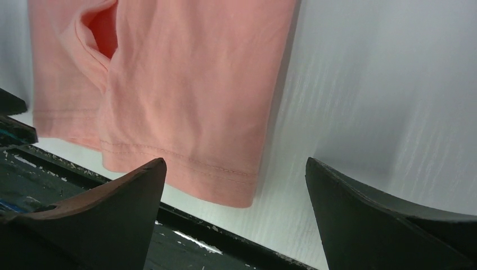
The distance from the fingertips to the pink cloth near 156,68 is 0.085 m.
